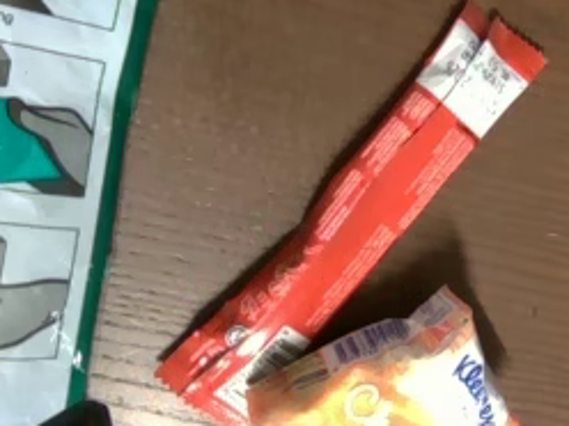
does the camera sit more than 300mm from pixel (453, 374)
no
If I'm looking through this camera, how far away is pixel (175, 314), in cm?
about 24.1cm
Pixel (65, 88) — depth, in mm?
about 210mm
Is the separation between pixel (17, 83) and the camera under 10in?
yes
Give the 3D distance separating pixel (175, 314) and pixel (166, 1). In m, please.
about 0.095m
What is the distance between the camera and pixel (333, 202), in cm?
about 22.7cm
